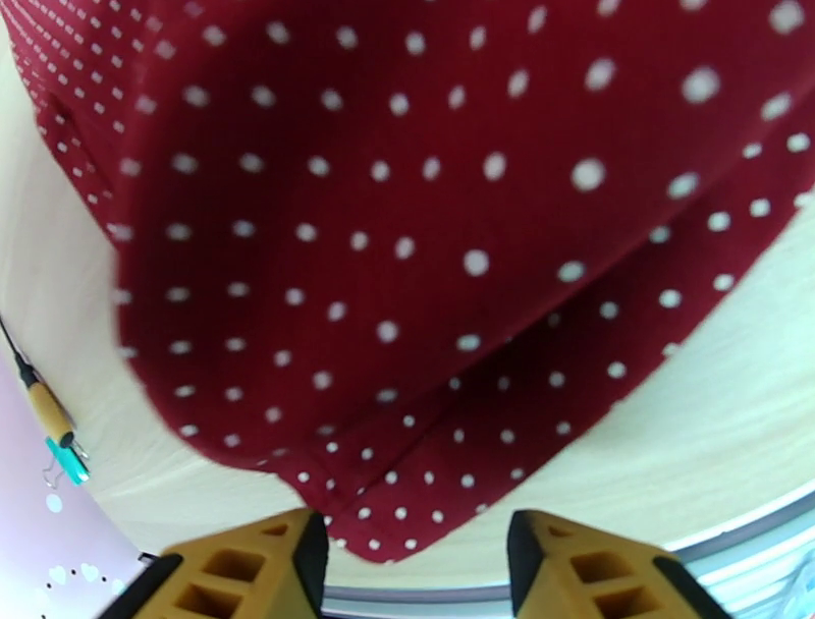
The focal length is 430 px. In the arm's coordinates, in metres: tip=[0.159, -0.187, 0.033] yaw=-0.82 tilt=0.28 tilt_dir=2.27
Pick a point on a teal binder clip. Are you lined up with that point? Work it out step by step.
Teal binder clip: at (71, 462)
Going straight down, the gripper lands at: (442, 468)
Offset right in the image ≈ -0.317 m
Offset up in the image ≈ -0.145 m
Image right, in the arm's axes = (cos(yaw), sin(yaw)) = (cos(-0.82), sin(-0.82)) = (0.682, -0.731)
Image up, in the arm's axes = (-sin(yaw), cos(yaw)) = (0.731, 0.682)
Move = offset right × image right + offset up × image up = -0.317 × (0.682, -0.731) + (-0.145) × (0.731, 0.682) = (-0.322, 0.133) m
New position = tip + move = (0.159, -0.187) + (-0.322, 0.133) = (-0.163, -0.054) m
Distance to move = √((-0.322)² + 0.133²) = 0.348 m
Lined up (within 0.02 m)? 0.348 ≥ 0.02, so no
